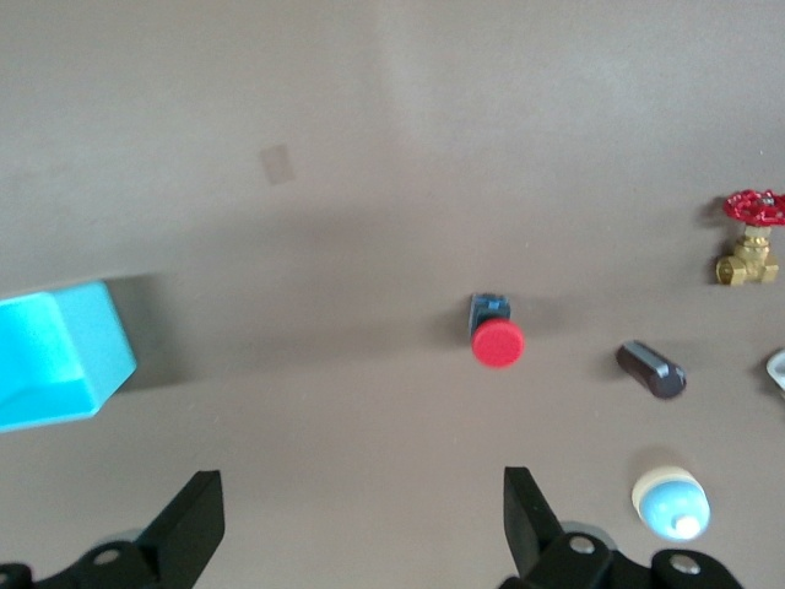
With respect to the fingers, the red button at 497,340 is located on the right.
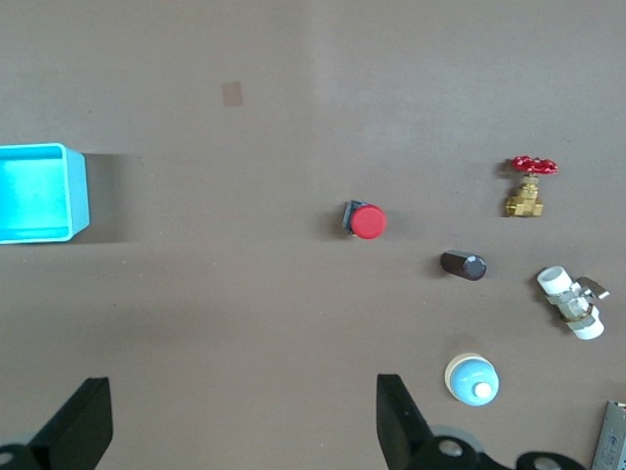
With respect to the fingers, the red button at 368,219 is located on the right.
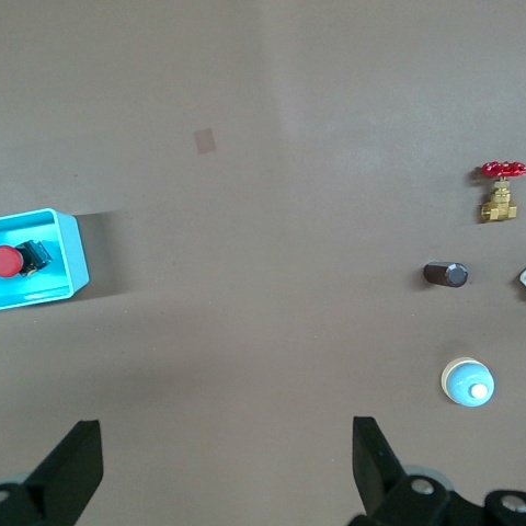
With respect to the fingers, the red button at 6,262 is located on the left.
